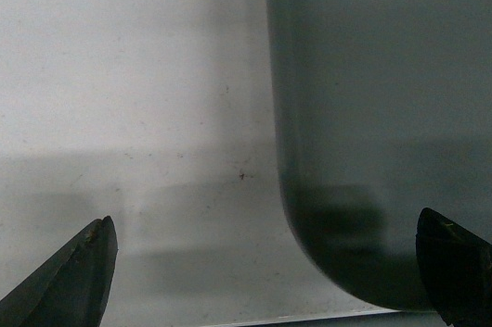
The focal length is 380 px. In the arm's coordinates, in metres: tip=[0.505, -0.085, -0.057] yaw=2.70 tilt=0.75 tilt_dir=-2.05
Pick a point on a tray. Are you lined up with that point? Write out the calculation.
Tray: pixel (387, 81)
Where the gripper would land, going straight down: (256, 226)
Error right in the picture ≈ 0.044 m
Error up in the picture ≈ 0.044 m
Picture right, in the arm's axes = (cos(yaw), sin(yaw)) = (cos(2.70), sin(2.70)) = (-0.904, 0.427)
Picture up, in the arm's axes = (-sin(yaw), cos(yaw)) = (-0.427, -0.904)
Move = error right · picture right + error up · picture up = 0.044 · (-0.904, 0.427) + 0.044 · (-0.427, -0.904) = (-0.059, -0.021) m
Goal = tip + move = (0.505, -0.085) + (-0.059, -0.021) = (0.446, -0.106) m
Length of the move = √((-0.059)² + (-0.021)²) = 0.063 m
Lined up (within 0.02 m)? 0.063 ≥ 0.02, so no
